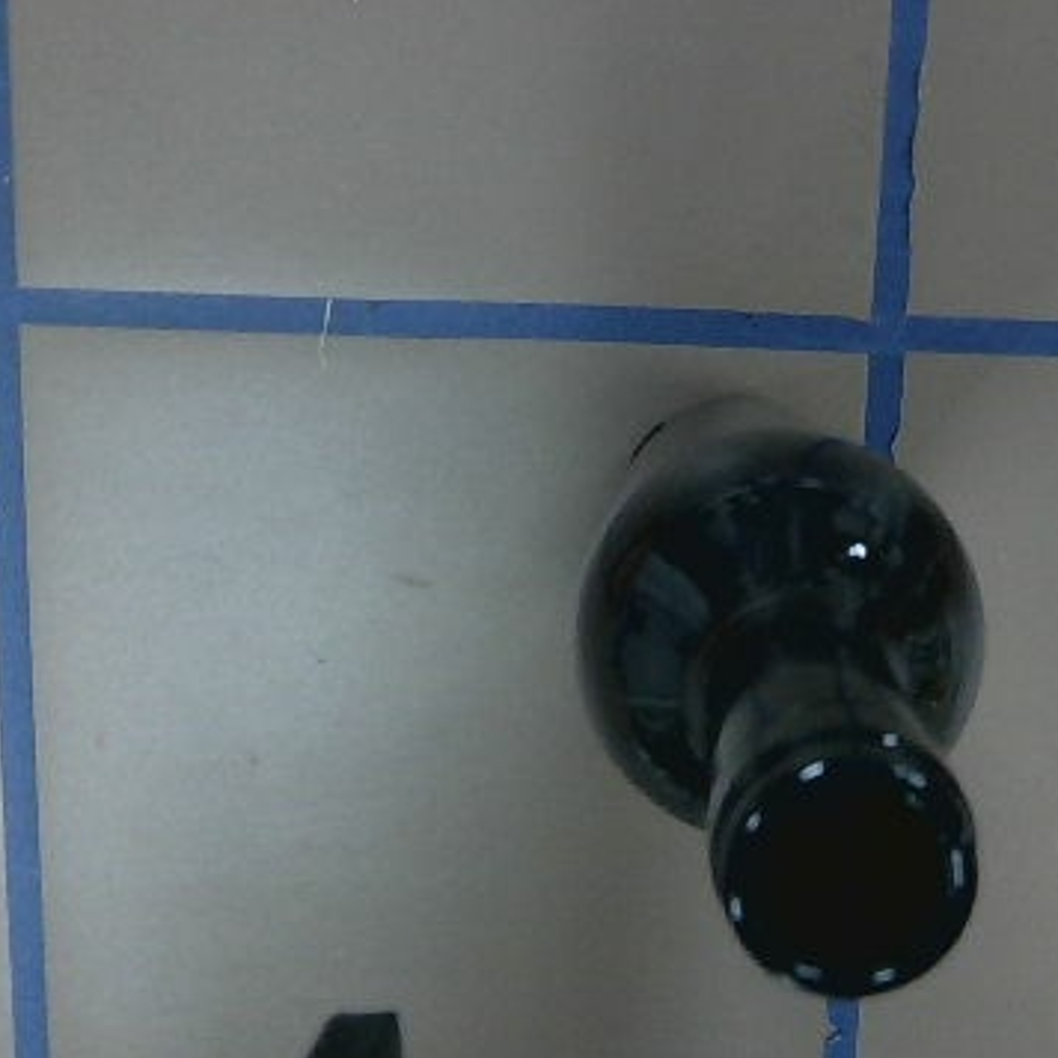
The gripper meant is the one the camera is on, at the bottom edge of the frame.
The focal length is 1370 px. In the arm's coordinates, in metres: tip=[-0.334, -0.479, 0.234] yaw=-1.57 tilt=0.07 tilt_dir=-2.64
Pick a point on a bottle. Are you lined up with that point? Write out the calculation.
Bottle: at (780, 607)
Spot straight below the gripper: (724, 614)
Error right in the image ≈ 0.001 m
Error up in the image ≈ 0.040 m
Image right, in the arm's axes = (cos(yaw), sin(yaw)) = (cos(-1.57), sin(-1.57)) = (0.001, -1.000)
Image up, in the arm's axes = (-sin(yaw), cos(yaw)) = (1.000, 0.001)
Move = error right × image right + error up × image up = 0.001 × (0.001, -1.000) + 0.040 × (1.000, 0.001) = (0.040, -0.001) m
Target = tip + move = (-0.334, -0.479) + (0.040, -0.001) = (-0.294, -0.480) m
Distance to move = √(0.040² + (-0.001)²) = 0.040 m
Lined up (within 0.02 m)? 0.040 ≥ 0.02, so no
